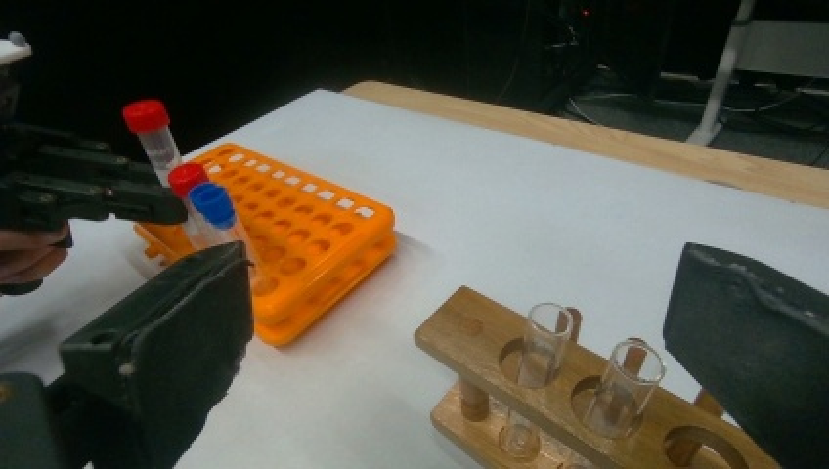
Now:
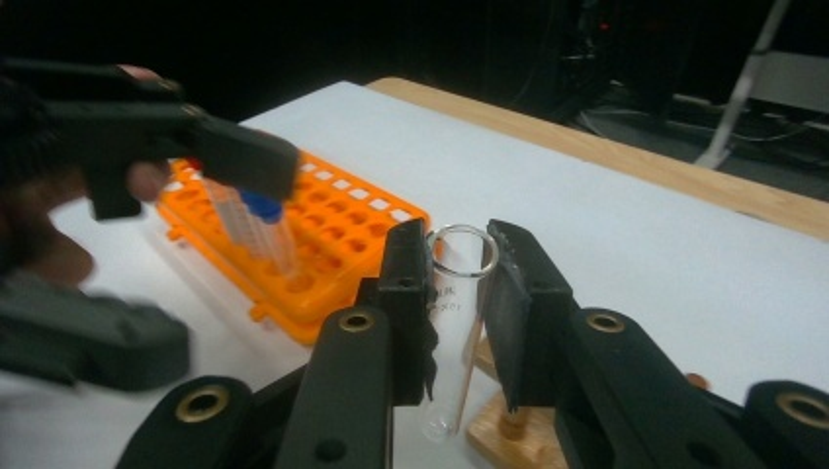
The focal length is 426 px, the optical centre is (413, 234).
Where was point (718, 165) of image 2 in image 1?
[711, 140]
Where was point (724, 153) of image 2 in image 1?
[716, 127]
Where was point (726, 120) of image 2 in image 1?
[714, 94]
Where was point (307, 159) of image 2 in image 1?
[277, 167]
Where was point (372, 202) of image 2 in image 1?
[339, 202]
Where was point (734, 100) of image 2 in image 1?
[720, 74]
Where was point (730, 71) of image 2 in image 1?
[715, 45]
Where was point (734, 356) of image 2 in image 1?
hidden
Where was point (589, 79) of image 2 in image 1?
[575, 66]
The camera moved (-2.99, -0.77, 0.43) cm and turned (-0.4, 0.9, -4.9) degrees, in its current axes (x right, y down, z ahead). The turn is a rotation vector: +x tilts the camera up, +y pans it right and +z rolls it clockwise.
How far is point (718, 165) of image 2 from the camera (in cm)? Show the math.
Match in image 1: (711, 140)
Lens distortion: small
Corrected for the turn = (711, 140) rotated by (0.4, -0.9, 4.9) degrees = (709, 163)
Parallax in x = 709 − 718 = -9 px, too small to triangulate
Estimated depth ≈ 149.6 cm
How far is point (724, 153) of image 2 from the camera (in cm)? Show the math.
Match in image 1: (716, 127)
Lens distortion: small
Corrected for the turn = (716, 127) rotated by (0.4, -0.9, 4.9) degrees = (715, 151)
Parallax in x = 715 − 724 = -9 px, too small to triangulate
Estimated depth ≈ 150.5 cm
